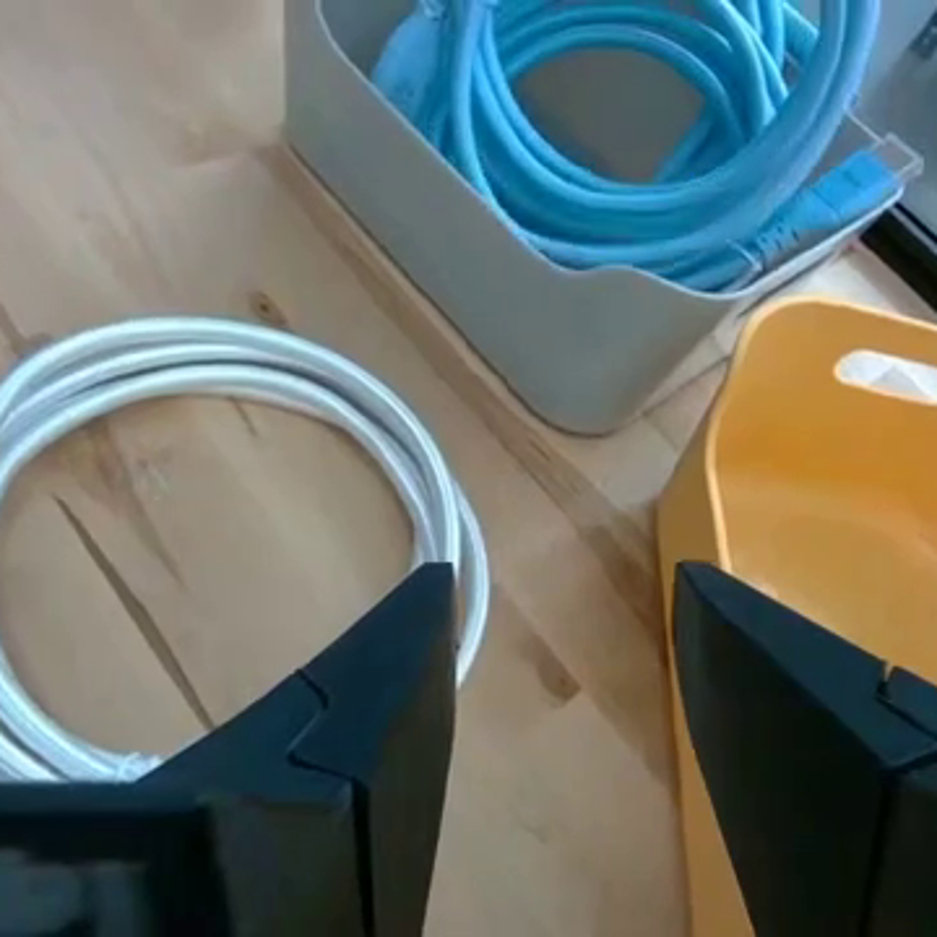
The yellow bin at column 927, row 485 sits on which side of the fingers, left or right? Reply in plain English. Answer: For the yellow bin at column 927, row 485, it's right.
Tell me the along-axis distance from the gripper's tips to the yellow bin at column 927, row 485. I need it in inches. Reply in plain English. Answer: It's 7.2 inches.
